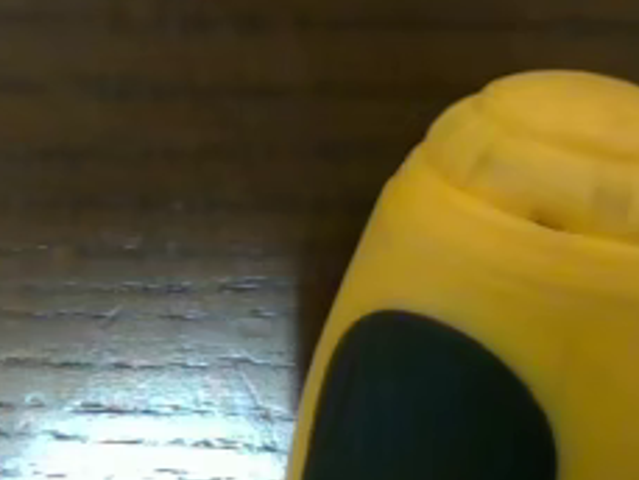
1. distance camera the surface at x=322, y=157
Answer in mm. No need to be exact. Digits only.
80
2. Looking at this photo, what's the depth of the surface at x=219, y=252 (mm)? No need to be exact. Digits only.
82
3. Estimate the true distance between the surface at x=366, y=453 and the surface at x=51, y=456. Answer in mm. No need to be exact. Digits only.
41
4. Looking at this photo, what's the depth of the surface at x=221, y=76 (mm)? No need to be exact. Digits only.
78
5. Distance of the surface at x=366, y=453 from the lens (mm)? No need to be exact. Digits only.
61
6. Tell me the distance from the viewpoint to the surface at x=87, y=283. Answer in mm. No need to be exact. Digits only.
83
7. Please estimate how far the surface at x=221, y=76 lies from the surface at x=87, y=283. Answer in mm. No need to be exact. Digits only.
23
